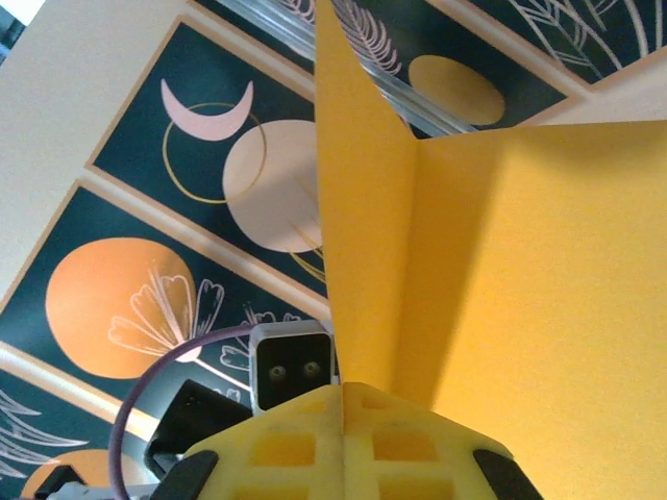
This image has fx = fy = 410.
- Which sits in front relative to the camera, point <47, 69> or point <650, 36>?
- Point <650, 36>
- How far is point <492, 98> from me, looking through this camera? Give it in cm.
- 65.3 cm
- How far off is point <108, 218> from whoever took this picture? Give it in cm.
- 70.2 cm
